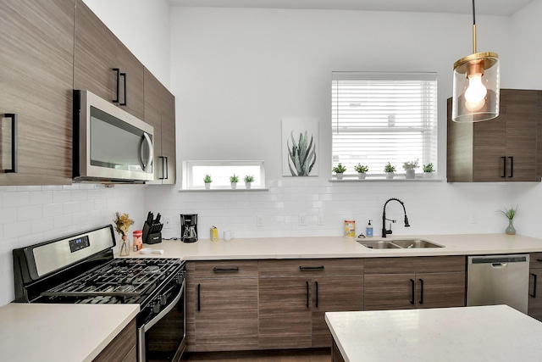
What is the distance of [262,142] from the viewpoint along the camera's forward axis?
304 centimetres

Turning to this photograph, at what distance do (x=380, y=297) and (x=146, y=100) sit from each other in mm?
2476

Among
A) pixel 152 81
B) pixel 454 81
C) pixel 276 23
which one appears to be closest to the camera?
pixel 454 81

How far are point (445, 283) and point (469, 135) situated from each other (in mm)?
1434

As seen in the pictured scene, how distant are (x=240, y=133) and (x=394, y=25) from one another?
79.4 inches

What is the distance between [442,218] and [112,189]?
327 centimetres

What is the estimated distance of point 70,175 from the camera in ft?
4.20

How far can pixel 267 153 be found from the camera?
305cm

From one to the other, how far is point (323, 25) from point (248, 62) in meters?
0.89

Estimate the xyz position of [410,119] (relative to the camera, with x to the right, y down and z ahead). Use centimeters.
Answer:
(149, -66, 308)

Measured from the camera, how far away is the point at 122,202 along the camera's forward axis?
2527mm

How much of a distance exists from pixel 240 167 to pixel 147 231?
1120mm

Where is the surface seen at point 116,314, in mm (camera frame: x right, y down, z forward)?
(-715, 615, 1332)

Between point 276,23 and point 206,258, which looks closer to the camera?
point 206,258

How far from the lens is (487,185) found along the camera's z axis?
3.15 m

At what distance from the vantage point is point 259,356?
247cm

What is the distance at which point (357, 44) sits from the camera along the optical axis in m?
3.07

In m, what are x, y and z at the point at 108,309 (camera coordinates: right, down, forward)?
(-0.78, 0.61, 1.38)

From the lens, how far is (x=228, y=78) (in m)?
3.01

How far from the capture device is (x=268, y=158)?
10.0 feet

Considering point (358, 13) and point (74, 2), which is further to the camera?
point (358, 13)

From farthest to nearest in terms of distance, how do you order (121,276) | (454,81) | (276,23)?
(276,23) > (121,276) > (454,81)

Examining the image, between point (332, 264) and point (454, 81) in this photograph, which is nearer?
point (454, 81)
